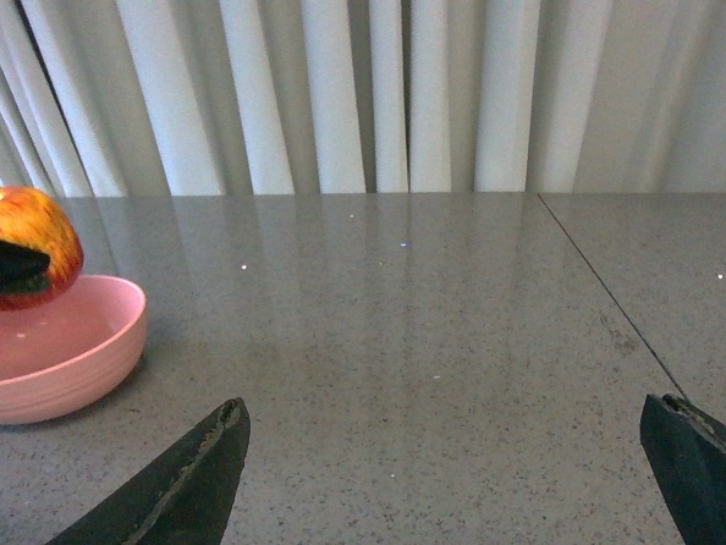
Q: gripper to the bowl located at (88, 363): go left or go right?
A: Left
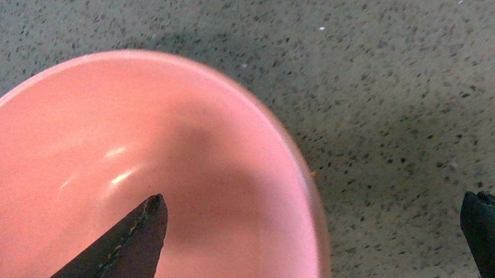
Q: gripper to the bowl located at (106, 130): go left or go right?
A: Left
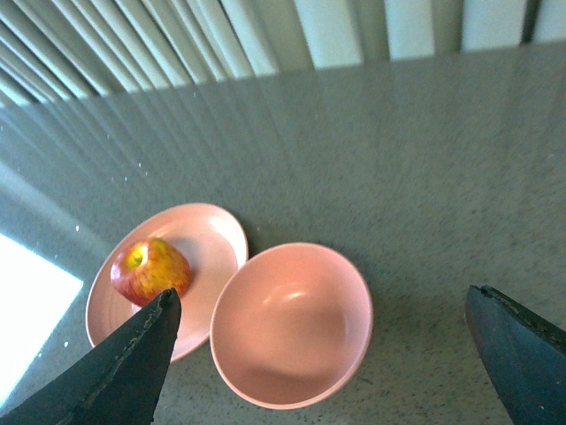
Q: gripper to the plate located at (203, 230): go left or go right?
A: Left
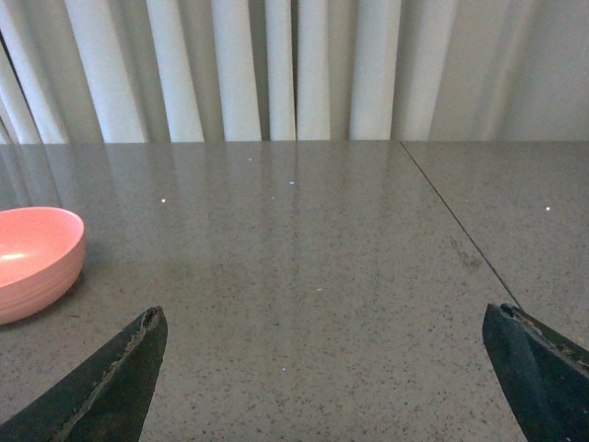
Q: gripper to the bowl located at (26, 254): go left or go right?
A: Left
